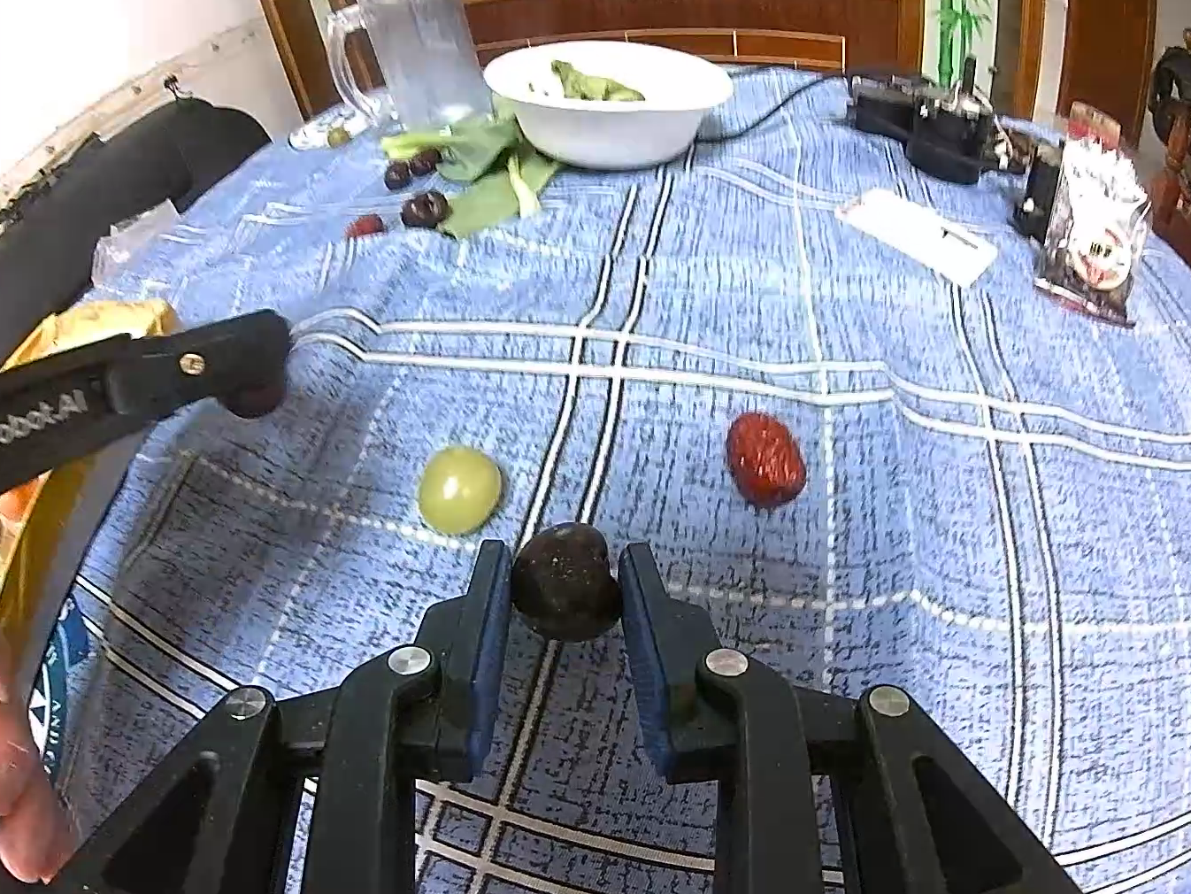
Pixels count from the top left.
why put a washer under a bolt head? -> It spreads the clamping load and protects the surface underneath.
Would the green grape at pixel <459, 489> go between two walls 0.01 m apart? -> no
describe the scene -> A two-jaw black gripper holds a dark round fruit over a blue checked tablecloth, with a green fruit and a wrinkled red one nearby and a white bowl, a clear pitcher and leafy greens at the back.
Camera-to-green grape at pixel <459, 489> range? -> ~0.150 m
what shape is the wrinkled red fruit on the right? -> It's a plump oval.
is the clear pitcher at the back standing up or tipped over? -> standing upright
